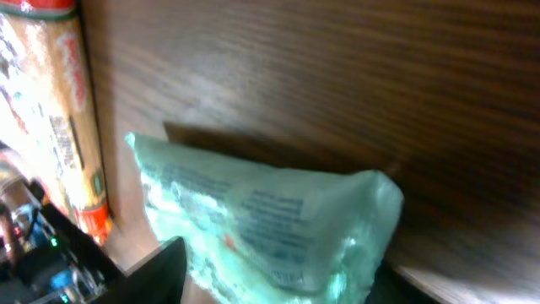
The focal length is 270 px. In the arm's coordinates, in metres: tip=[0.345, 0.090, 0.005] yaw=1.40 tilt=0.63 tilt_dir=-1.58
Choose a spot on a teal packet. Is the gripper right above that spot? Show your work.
Teal packet: at (285, 229)
Where the gripper would land: (267, 251)
Offset right in the picture ≈ 0.009 m
Offset up in the picture ≈ 0.020 m
Picture right, in the arm's axes = (cos(yaw), sin(yaw)) = (cos(1.40), sin(1.40)) = (0.170, 0.985)
Picture up, in the arm's axes = (-sin(yaw), cos(yaw)) = (-0.985, 0.170)
Move = offset right * picture right + offset up * picture up = 0.009 * (0.170, 0.985) + 0.020 * (-0.985, 0.170) = (-0.018, 0.012) m
Goal = tip + move = (0.345, 0.090) + (-0.018, 0.012) = (0.327, 0.102) m
Length of the move = sqrt((-0.018)^2 + 0.012^2) = 0.022 m
Lined up (within 0.02 m)? 0.022 >= 0.02, so no
